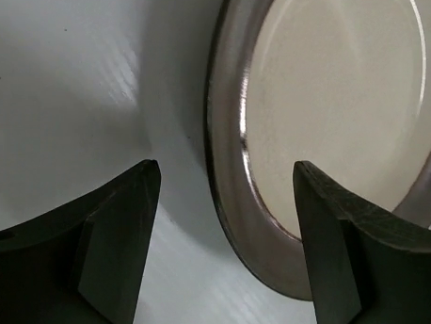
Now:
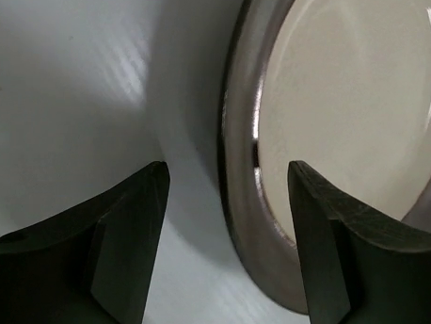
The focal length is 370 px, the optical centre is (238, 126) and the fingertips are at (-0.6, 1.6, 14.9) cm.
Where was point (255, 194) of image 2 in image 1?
[244, 180]
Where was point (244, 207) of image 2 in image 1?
[232, 191]
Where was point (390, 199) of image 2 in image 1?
[381, 190]
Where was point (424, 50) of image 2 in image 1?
[411, 42]
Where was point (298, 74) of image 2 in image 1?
[285, 66]
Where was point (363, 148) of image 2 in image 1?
[352, 140]
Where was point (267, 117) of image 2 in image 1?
[255, 106]
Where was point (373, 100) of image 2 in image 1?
[360, 93]
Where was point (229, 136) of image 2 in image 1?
[215, 121]
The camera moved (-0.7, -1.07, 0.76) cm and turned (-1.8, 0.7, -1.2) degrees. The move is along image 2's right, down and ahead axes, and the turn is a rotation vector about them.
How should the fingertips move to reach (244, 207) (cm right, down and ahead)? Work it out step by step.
In image 1: (232, 191)
Lens distortion: small
With the camera's turn undone = (232, 191) rotated by (1.8, -0.7, 1.2) degrees = (226, 179)
Disparity in y = 179 − 207 = -28 px
Pixels from centre = 179 − 126 = 53 px
Depth = (focal length × move down − pixels from centre × move ahead) / disparity = (370 × (-1.07) − 53 × 0.76) / (-28) = (-395.9 − 40.28) / (-28) = -436.18 / (-28) = 15.6 cm
Right of the camera = (x − centre x) × depth / focal length = (244 − 238) × 15.6 / 370 = 0.3 cm
Down from the camera = (y − centre y) × depth / focal length = (207 − 126) × 15.6 / 370 = 3.4 cm
From the fingertips = (right, down, depth) − fingertips = (0.3, 3.4, 15.6) − (-0.6, 1.6, 14.9) = (0.9, 1.8, 0.7) cm
Between the fingers? maybe
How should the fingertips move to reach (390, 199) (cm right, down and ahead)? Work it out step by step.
In image 1: (381, 190)
Lens distortion: small
With the camera's turn undone = (381, 190) rotated by (1.8, -0.7, 1.2) degrees = (374, 181)
Disparity in y = 181 − 199 = -18 px
Pixels from centre = 181 − 126 = 55 px
Depth = (focal length × move down − pixels from centre × move ahead) / disparity = (370 × (-1.07) − 55 × 0.76) / (-18) = (-395.9 − 41.8) / (-18) = -437.7 / (-18) = 24.3 cm
Right of the camera = (x − centre x) × depth / focal length = (390 − 238) × 24.3 / 370 = 10.0 cm
Down from the camera = (y − centre y) × depth / focal length = (199 − 126) × 24.3 / 370 = 4.8 cm
From the fingertips = (right, down, depth) − fingertips = (10.0, 4.8, 24.3) − (-0.6, 1.6, 14.9) = (10.6, 3.2, 9.4) cm
Between the fingers? no
